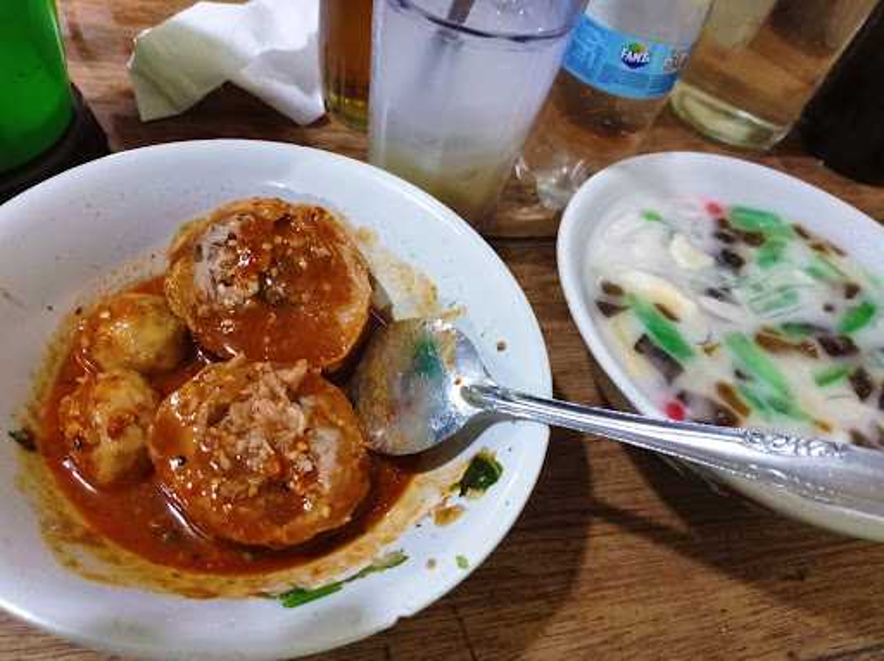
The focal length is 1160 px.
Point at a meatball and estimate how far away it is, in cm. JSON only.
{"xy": [261, 453], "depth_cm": 43.9}
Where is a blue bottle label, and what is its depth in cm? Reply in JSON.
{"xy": [624, 61], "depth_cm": 53.9}
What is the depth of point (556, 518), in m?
0.481
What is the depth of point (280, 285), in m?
0.484
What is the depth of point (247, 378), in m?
0.450
